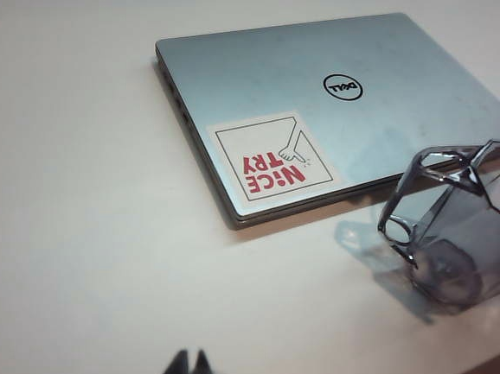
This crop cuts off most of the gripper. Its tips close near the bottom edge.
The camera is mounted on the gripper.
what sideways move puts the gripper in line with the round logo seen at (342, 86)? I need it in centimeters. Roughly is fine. Right 12 centimeters.
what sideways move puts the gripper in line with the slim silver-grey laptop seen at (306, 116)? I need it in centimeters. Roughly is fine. Right 8 centimeters.
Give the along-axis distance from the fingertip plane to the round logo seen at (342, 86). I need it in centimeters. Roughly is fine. 34 centimeters.
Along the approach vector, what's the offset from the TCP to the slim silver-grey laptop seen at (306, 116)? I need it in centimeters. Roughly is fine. 30 centimeters.
